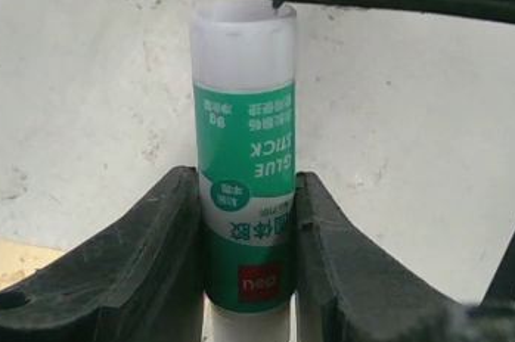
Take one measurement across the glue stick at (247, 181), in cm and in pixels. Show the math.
Physical span ≈ 1.8 cm
Endpoints: (199, 181), (294, 181)
Span in pixels = 294 - 199 = 95 px
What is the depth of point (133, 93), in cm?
41.2
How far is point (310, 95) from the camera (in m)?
0.46
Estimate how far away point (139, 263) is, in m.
0.09
